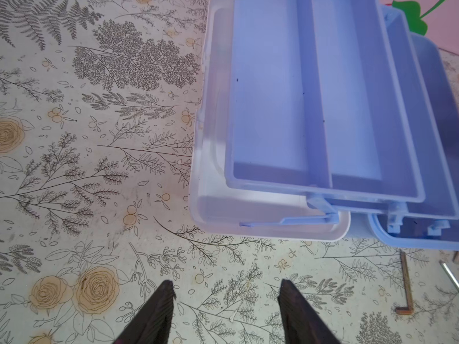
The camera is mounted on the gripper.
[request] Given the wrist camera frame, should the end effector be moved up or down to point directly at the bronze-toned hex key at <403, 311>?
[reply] down
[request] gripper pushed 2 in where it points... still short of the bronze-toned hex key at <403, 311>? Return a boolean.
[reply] true
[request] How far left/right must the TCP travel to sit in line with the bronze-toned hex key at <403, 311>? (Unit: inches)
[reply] 8.5 in to the right
